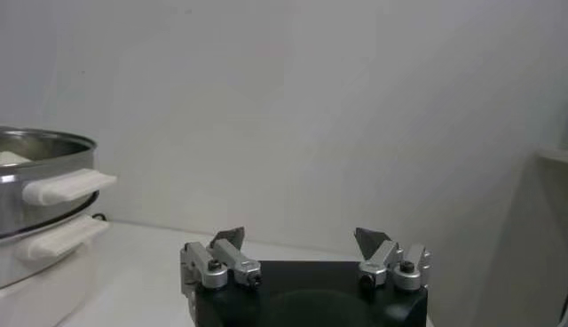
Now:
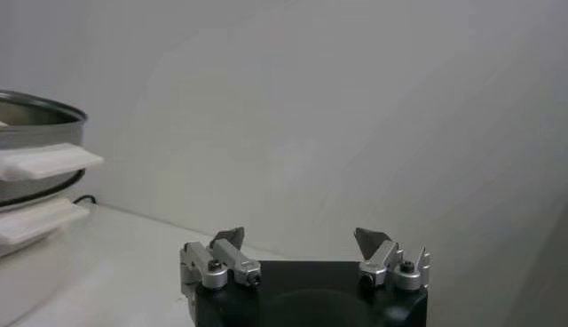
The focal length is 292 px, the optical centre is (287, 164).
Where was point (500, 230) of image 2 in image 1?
[473, 200]
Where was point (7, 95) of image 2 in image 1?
[23, 132]
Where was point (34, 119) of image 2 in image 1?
[48, 150]
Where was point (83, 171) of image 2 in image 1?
[98, 192]
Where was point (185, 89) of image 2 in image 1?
[177, 106]
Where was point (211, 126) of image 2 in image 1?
[205, 137]
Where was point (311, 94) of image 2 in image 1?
[291, 98]
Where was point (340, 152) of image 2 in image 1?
[323, 147]
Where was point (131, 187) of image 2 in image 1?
[138, 200]
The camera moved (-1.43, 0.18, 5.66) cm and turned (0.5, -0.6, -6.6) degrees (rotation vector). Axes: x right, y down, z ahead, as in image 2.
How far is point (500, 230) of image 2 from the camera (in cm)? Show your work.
In image 1: (473, 200)
Lens distortion: small
Corrected for the turn = (473, 200) rotated by (-0.5, 0.6, 6.6) degrees = (472, 224)
Shift in x = 472 - 500 = -28 px
Pixels from centre = 472 - 287 = 185 px
Depth = (focal length * move right - pixels from centre * move ahead) / shift = (292 * (-1.43) - 185 * 5.66) / (-28) = (-417.56 - 1047.1) / (-28) = -1464.66 / (-28) = 52.3 cm
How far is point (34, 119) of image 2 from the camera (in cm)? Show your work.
In image 1: (48, 150)
Lens distortion: small
Corrected for the turn = (48, 150) rotated by (-0.5, 0.6, 6.6) degrees = (56, 126)
Shift in x = 56 - 34 = 22 px
Pixels from centre = 56 - 287 = -231 px
Depth = (focal length * move right - pixels from centre * move ahead) / shift = (292 * (-1.43) - (-231) * 5.66) / 22 = (-417.56 - (-1307.46)) / 22 = 889.9 / 22 = 40.4 cm
